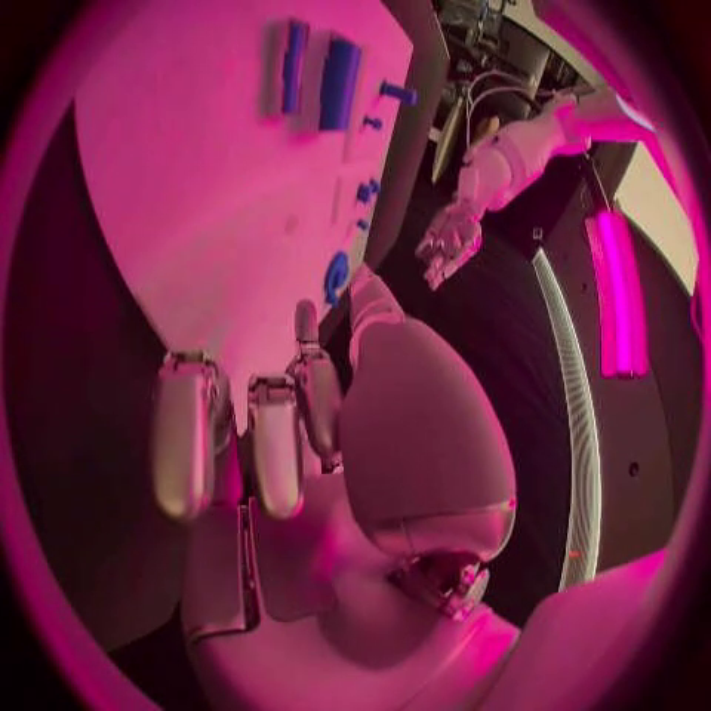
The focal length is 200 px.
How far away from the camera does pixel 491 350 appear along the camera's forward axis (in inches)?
48.76

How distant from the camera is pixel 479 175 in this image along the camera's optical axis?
259 mm

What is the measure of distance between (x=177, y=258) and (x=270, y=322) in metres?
0.128

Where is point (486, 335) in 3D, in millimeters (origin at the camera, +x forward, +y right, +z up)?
(1281, 1012, 116)

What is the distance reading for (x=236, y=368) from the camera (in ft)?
0.597

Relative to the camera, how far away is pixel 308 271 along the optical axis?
0.241 m

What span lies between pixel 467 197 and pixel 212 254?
14.88 inches

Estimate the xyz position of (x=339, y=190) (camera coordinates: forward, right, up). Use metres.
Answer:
(0.210, -0.013, 0.159)

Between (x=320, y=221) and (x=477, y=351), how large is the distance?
54.03 inches

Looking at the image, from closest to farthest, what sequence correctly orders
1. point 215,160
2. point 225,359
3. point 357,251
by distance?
point 215,160 → point 225,359 → point 357,251

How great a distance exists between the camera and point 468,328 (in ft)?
4.224

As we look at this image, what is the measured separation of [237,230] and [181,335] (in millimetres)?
70

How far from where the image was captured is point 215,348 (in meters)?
0.143

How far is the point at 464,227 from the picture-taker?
30.8 cm

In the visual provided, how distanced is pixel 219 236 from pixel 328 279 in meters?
0.199

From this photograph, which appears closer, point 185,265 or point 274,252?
point 185,265

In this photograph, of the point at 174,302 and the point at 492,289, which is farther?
the point at 492,289

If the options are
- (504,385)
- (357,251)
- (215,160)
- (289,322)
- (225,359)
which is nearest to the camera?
(215,160)

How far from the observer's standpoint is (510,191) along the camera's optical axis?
0.856 ft

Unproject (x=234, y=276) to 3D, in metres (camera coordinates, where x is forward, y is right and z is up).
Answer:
(0.133, -0.089, 0.048)

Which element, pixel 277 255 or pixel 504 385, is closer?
pixel 277 255

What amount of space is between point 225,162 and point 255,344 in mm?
146

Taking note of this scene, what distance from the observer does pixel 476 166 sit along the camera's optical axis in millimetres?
257
